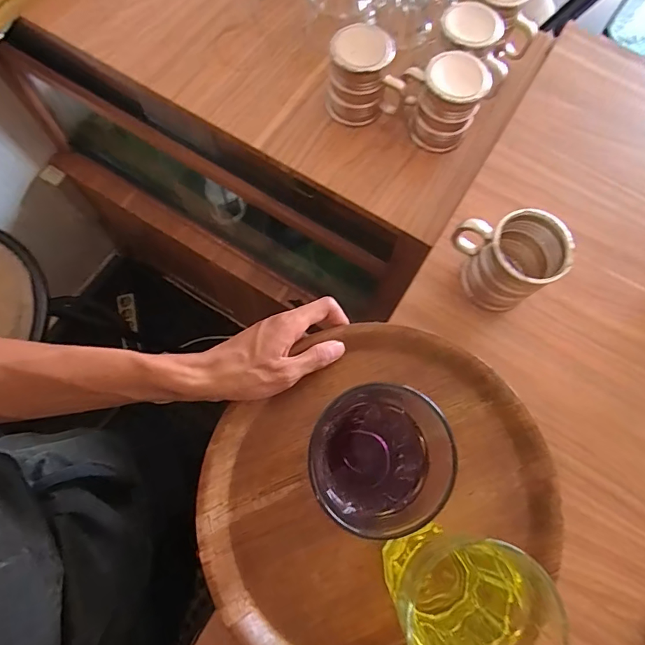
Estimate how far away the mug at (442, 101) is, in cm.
52.9
